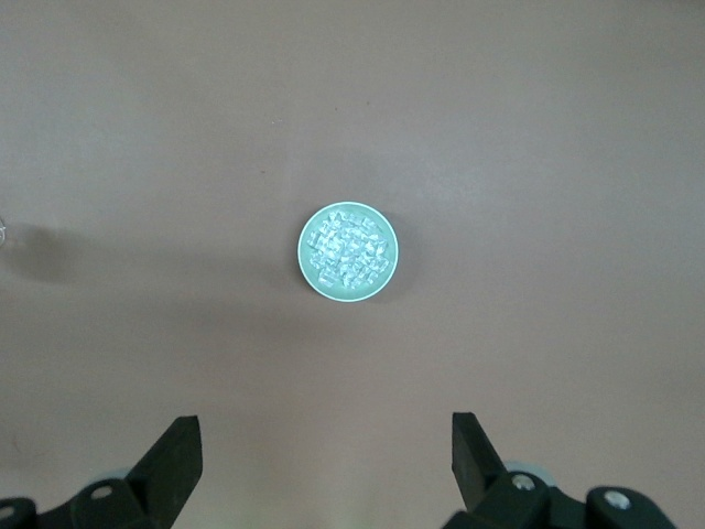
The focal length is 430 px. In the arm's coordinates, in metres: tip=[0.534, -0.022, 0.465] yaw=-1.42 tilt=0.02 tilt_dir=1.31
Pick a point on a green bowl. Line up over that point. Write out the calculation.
Green bowl: at (338, 292)
Going straight down, the gripper lands at: (350, 274)
Offset right in the image ≈ -0.016 m
Offset up in the image ≈ -0.024 m
Image right, in the arm's axes = (cos(yaw), sin(yaw)) = (cos(-1.42), sin(-1.42)) = (0.150, -0.989)
Image up, in the arm's axes = (-sin(yaw), cos(yaw)) = (0.989, 0.150)
Move = offset right × image right + offset up × image up = -0.016 × (0.150, -0.989) + (-0.024) × (0.989, 0.150) = (-0.026, 0.012) m
New position = tip + move = (0.534, -0.022) + (-0.026, 0.012) = (0.508, -0.010) m
Distance to move = √((-0.026)² + 0.012²) = 0.029 m
Lined up already (within 0.02 m)? 0.029 ≥ 0.02, so no
